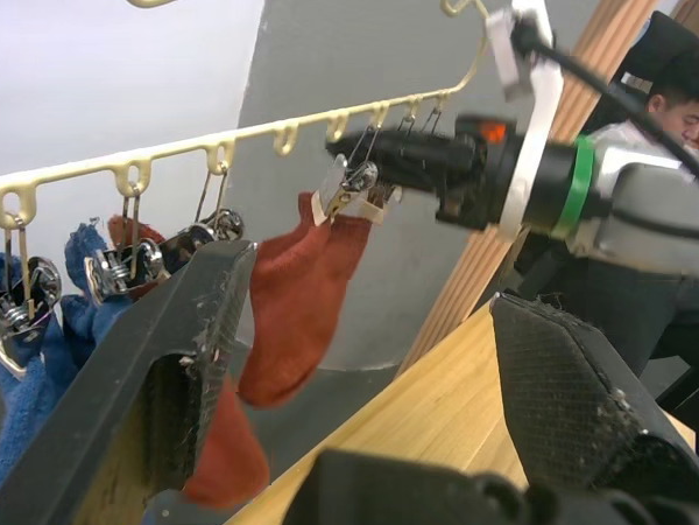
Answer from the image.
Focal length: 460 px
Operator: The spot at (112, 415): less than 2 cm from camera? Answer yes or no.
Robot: No.
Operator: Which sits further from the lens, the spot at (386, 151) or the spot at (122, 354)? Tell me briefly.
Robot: the spot at (386, 151)
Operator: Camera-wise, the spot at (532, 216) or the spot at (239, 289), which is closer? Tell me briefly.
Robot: Should be the spot at (239, 289).
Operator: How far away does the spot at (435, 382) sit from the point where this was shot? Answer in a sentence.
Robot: I'd estimate 53.5 cm.
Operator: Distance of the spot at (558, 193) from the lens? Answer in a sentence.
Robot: The depth is 23.2 cm.
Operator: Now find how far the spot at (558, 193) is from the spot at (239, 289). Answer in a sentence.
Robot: The distance is about 19.9 cm.
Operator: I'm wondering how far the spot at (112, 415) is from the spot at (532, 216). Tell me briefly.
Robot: Roughly 22.9 cm.
